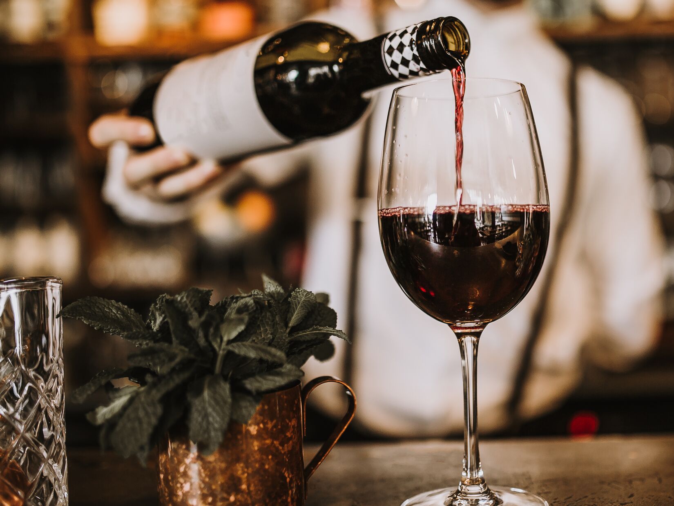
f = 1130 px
Prompt: Report the depth value at the checkered bottle foil. Measure in cm. Format: JSON
Response: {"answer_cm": 75.3}

Prompt: How long is the wine bottle near (289, 84) physically in cm? Format: JSON
Response: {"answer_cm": 28.0}

Prompt: Give the true size of the checkered bottle foil along its longest axis. Measure in cm. Format: JSON
Response: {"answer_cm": 5.8}

Prompt: What would you say the width of the wine bottle near (289, 84) is in cm? Format: JSON
Response: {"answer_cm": 8.9}

Prompt: Tell me if the checkered bottle foil would slide into a 1 centimetre opening without touching the sides. Format: JSON
Response: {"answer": false}

Prompt: What would the green herb sprig measure tip to tip in cm? Format: JSON
Response: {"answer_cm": 16.6}

Prompt: What's the spatial distance between the checkered bottle foil near (425, 48) and the wine bottle near (289, 84) in cm? Format: JSON
Response: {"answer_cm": 20.7}

